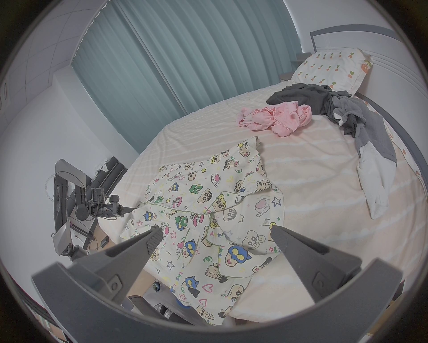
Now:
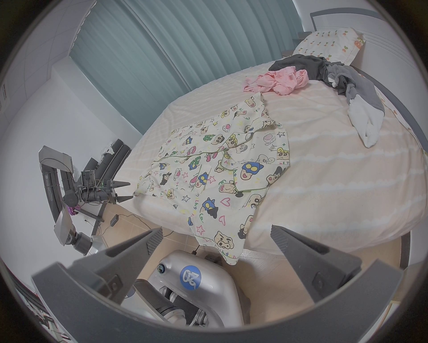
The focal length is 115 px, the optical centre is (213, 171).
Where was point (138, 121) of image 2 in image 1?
[134, 139]
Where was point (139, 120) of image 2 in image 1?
[135, 139]
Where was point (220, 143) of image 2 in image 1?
[207, 202]
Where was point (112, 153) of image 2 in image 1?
[106, 170]
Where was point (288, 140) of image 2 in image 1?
[284, 211]
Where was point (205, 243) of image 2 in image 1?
[187, 305]
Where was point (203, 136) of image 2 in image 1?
[190, 185]
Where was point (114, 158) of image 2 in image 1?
[107, 177]
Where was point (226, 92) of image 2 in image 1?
[220, 124]
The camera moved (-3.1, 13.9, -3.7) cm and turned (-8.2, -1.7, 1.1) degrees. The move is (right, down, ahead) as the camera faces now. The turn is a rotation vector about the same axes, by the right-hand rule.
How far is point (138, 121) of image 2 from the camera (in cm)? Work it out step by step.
In image 1: (134, 139)
Lens distortion: too large to triangulate
Estimated depth ≈ 203.6 cm
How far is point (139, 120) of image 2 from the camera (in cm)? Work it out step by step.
In image 1: (135, 139)
Lens distortion: too large to triangulate
Estimated depth ≈ 203.2 cm
